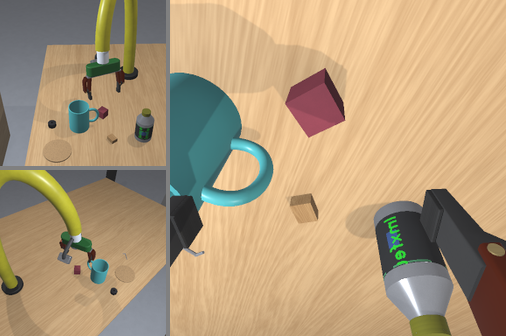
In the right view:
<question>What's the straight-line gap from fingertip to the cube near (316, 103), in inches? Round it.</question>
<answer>3 inches</answer>
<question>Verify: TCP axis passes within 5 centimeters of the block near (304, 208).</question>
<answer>no</answer>
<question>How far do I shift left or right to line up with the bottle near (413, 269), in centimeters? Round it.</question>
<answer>right: 8 centimeters</answer>
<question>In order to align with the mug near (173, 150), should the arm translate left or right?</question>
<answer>left</answer>
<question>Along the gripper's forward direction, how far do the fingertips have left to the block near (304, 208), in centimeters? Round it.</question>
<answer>11 centimeters</answer>
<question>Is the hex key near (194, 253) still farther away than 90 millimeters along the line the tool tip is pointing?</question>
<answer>yes</answer>
